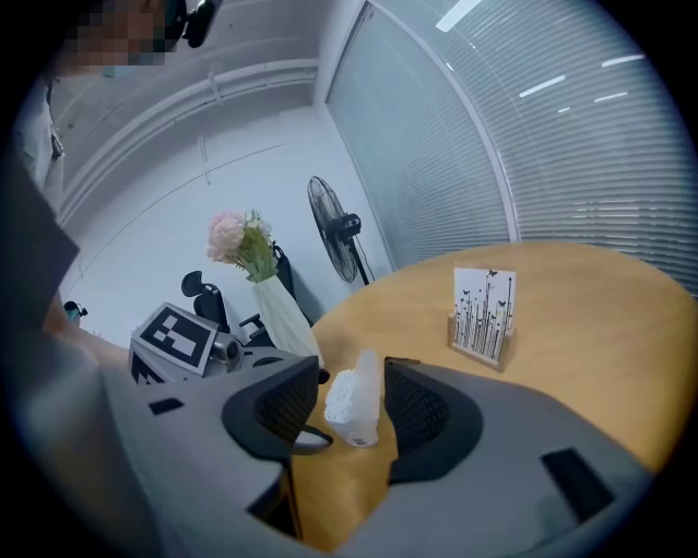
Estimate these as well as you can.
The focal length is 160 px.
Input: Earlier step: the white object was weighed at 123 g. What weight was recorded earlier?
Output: 123 g
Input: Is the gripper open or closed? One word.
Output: Open
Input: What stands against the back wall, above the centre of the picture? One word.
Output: Fan
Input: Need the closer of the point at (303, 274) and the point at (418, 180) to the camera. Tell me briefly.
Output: The point at (418, 180) is in front.
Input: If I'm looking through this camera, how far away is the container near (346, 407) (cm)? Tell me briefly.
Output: Somewhere near 14.1 centimeters.
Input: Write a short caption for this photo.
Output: Gripper reaching for a white object on a table
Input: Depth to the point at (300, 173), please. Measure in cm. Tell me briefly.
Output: Around 140.0 centimeters.
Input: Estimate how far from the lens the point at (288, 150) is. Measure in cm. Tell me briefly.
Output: 133.5 centimeters, roughly.
